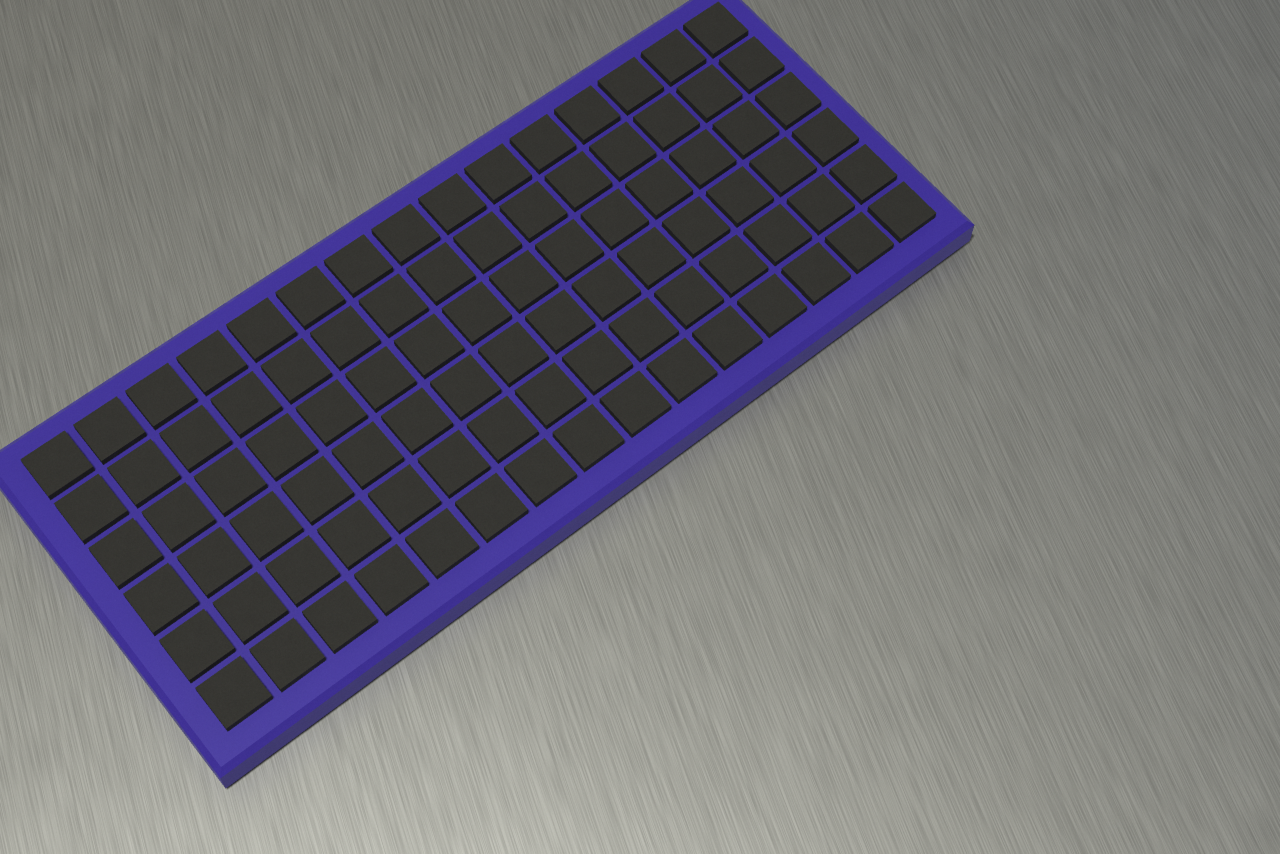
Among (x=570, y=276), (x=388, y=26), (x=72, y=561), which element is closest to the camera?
(x=72, y=561)

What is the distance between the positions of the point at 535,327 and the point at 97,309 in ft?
0.479

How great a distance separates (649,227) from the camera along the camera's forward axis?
2.262 feet

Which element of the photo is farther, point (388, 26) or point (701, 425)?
point (388, 26)

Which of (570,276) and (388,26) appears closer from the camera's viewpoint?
(570,276)

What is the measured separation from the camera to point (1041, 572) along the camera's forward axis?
653mm

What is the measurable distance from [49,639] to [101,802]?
55 mm

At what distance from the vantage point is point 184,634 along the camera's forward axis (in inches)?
24.37

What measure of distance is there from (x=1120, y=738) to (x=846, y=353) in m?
0.152

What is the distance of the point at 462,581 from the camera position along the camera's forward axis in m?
0.632

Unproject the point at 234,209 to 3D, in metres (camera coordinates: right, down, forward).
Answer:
(-0.137, -0.073, 0.705)

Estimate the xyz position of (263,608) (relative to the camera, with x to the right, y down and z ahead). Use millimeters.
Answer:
(-112, 54, 623)

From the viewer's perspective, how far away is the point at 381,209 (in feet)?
2.264

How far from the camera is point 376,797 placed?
61.6 centimetres

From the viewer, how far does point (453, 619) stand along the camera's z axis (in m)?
0.638

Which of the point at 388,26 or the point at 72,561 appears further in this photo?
the point at 388,26

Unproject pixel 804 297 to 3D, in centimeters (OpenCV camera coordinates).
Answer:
(5.3, -4.2, 67.9)

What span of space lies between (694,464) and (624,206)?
9.0 centimetres

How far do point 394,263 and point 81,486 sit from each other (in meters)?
0.123

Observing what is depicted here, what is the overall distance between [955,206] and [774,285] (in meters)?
0.071

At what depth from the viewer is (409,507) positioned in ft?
2.097

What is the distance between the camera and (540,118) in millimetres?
704

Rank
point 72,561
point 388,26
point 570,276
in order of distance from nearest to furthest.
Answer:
point 72,561, point 570,276, point 388,26
